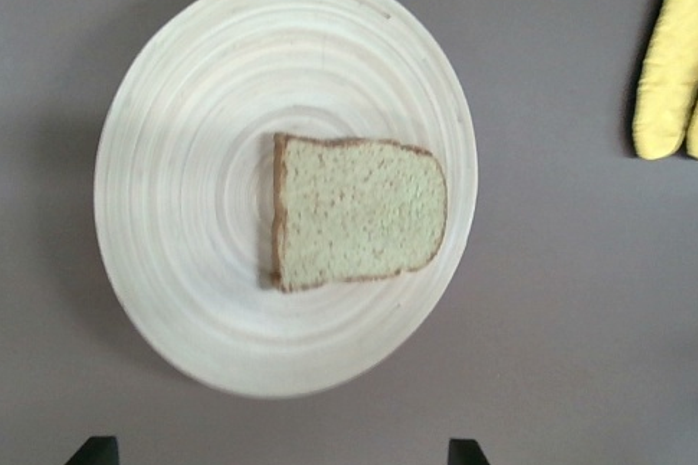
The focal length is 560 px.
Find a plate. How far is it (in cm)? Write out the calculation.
Location: (184, 197)
Opposite edges: (116, 295), (454, 70)
Apparent size = √((454 − 116)² + (295 − 70)²) = 406 px
True size ≈ 30.0 cm
Depth = focal length × true size / apparent size = 560 × 30.0 / 406 = 41.4 cm
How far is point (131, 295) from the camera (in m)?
0.366
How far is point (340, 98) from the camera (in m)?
0.424
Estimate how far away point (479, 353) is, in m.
0.583
